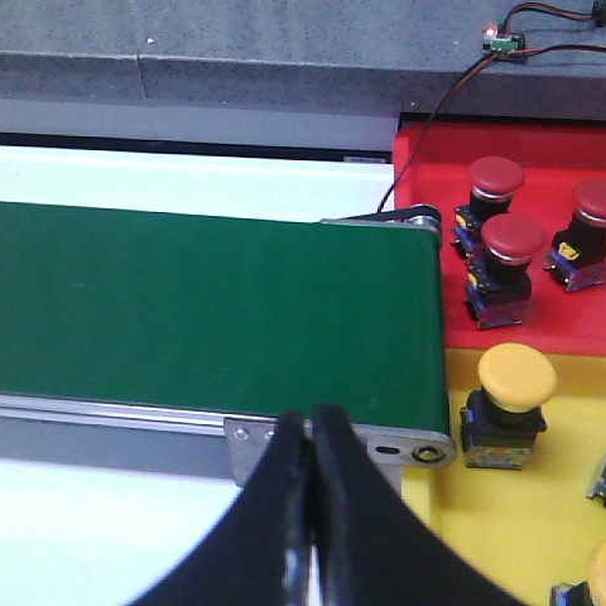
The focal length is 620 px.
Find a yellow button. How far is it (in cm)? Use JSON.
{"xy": [515, 373], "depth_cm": 31.0}
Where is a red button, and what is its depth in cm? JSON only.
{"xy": [495, 176], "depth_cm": 42.3}
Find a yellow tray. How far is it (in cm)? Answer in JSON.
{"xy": [527, 527], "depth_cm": 33.3}
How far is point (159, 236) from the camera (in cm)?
39.6
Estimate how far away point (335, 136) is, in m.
0.560
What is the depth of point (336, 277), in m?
0.372
